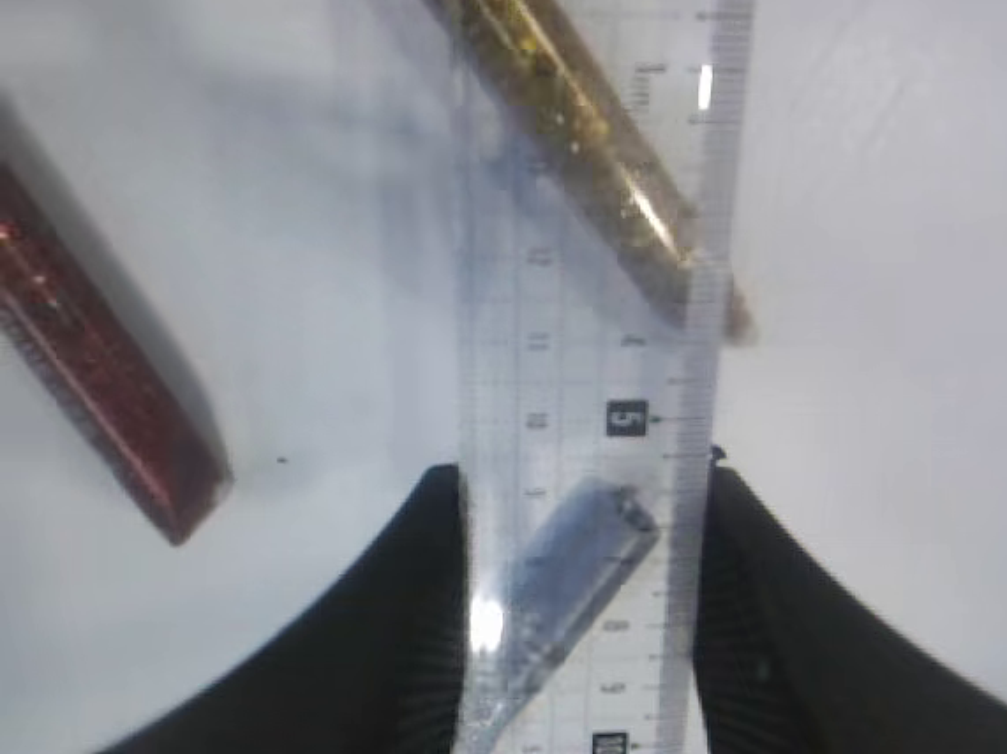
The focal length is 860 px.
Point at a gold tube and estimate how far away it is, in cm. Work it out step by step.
Location: (574, 118)
Edge pixels: (515, 120), (597, 62)
Size in pixels = sqrt((597 - 515)^2 + (120 - 62)^2) = 100 px
Physical size: about 1.1 cm
Depth = focal length * physical size / size in pixels = 860 * 1.1 / 100 = 9.5 cm
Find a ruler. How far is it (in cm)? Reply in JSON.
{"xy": [586, 400], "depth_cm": 10.8}
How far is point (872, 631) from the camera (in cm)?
8.0
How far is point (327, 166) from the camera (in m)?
0.135
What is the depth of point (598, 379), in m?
0.106
